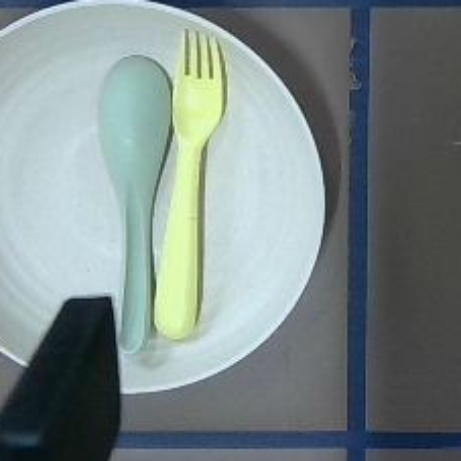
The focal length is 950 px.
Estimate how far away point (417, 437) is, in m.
0.507
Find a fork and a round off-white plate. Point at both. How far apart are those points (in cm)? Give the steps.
Fork: at (200, 78), depth ≈ 46.5 cm
Round off-white plate: at (19, 224), depth ≈ 48.8 cm
Difference across the image ≈ 12.2 cm
Depth difference = 48.8 - 46.5 = 2.3 cm
Straight-line distance = sqrt(difference across the image^2 + depth difference^2) = sqrt(12.2^2 + 2.3^2) = 12.4 cm
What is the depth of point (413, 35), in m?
0.469
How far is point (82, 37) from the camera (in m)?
0.461
